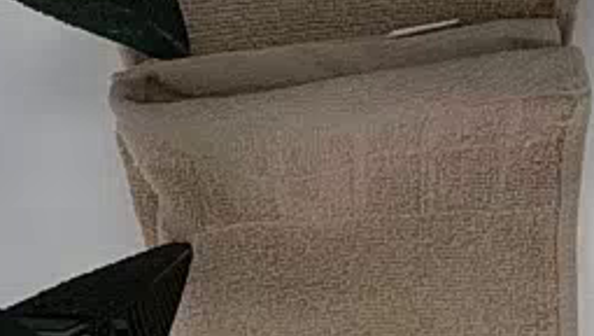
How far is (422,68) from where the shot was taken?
187mm

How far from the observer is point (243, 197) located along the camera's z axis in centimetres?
21.1

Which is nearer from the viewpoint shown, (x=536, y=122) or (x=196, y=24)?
(x=536, y=122)

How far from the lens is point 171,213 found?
22.8 centimetres

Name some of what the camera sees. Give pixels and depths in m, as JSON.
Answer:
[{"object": "small white fabric label", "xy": [425, 26], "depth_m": 0.199}]

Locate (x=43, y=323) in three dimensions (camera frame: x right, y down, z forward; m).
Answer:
(-0.069, 0.043, 0.153)

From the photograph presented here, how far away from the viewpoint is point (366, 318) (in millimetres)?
218

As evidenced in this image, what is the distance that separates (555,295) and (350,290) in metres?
0.088

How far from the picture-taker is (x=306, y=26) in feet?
0.679

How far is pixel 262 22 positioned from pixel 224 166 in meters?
0.061

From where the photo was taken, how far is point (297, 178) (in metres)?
0.202

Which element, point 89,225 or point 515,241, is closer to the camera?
point 515,241

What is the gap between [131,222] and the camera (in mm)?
272

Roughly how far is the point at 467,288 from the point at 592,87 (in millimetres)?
108

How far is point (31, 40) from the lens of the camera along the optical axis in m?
0.243

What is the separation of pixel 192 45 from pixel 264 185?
6.6 cm

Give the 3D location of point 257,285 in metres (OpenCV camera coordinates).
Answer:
(-0.016, 0.050, 0.222)
